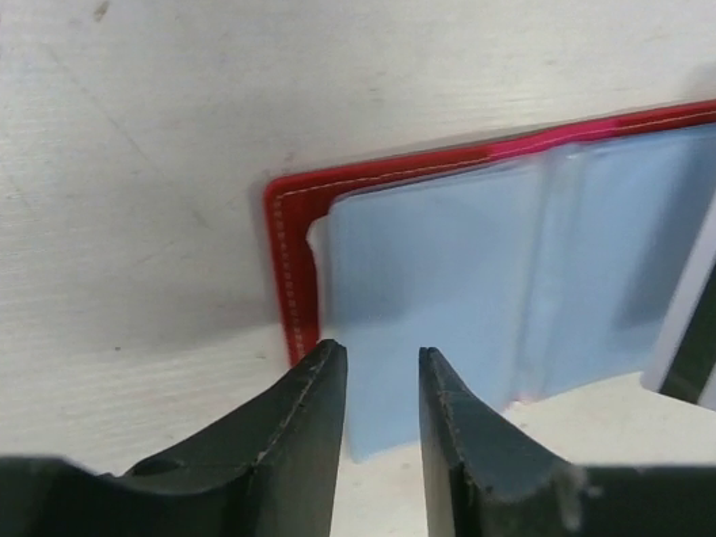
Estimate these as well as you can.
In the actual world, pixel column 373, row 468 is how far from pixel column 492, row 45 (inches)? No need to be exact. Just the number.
6
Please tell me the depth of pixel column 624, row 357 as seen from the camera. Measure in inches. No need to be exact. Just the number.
8
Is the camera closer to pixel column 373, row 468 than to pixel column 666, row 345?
No
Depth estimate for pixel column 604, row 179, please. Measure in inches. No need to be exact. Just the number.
7
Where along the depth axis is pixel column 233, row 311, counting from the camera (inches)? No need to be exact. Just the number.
6
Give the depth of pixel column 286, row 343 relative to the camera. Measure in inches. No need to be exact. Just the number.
6
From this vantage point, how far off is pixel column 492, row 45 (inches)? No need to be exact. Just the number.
6
